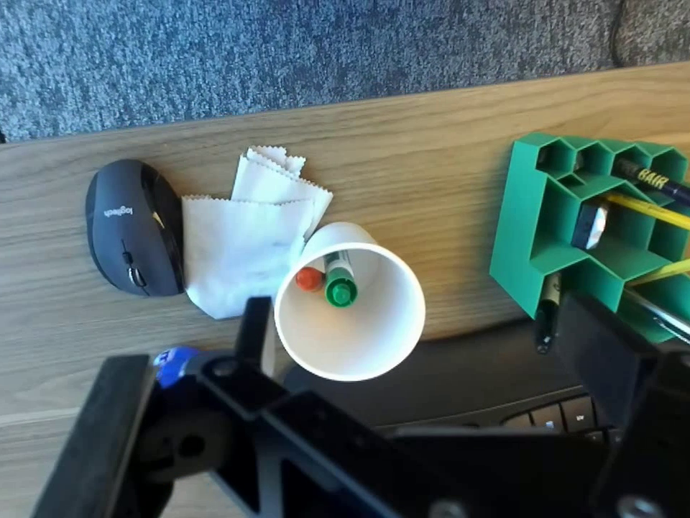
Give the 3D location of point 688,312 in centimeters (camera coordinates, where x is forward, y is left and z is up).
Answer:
(35.7, -22.5, -3.5)

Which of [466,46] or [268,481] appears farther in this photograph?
[466,46]

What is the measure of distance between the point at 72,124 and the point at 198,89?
0.277 metres

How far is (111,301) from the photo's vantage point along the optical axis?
420 millimetres

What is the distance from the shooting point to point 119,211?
36.0cm

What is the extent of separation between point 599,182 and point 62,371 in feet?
1.445

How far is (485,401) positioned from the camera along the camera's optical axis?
42.8 centimetres

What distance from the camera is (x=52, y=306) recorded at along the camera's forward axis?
417 millimetres

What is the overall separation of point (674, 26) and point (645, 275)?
0.977 meters

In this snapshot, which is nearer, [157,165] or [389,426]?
[157,165]

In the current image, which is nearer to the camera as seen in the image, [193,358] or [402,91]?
[193,358]

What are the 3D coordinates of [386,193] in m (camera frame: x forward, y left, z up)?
(0.405, -0.031, 0.050)

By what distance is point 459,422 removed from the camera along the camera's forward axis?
427mm

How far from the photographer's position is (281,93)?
109.2cm

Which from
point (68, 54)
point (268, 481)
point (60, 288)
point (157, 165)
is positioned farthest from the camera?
point (68, 54)

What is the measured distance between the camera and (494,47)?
1080 mm

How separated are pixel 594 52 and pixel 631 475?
1.202 m

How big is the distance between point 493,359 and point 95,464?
385 millimetres

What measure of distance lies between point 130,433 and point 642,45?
50.03 inches

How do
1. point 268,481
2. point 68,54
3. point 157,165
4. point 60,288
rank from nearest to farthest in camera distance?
point 268,481 < point 157,165 < point 60,288 < point 68,54

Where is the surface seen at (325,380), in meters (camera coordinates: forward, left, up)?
(0.427, 0.016, -0.098)

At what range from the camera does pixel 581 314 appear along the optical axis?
0.151m

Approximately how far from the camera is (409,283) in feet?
1.059
